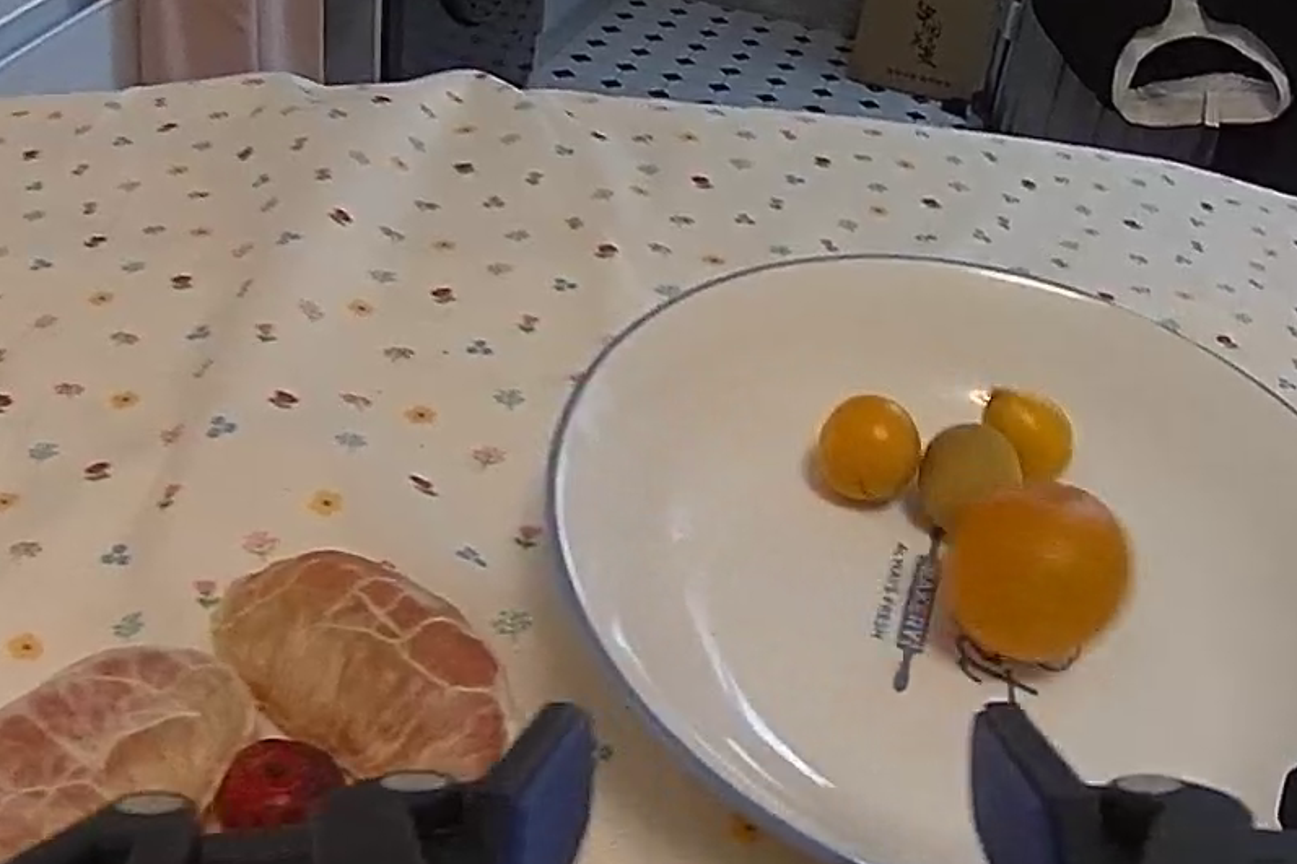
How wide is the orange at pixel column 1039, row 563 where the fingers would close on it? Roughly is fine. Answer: 4 cm
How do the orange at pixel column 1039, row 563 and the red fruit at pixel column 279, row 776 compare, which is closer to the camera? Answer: The red fruit
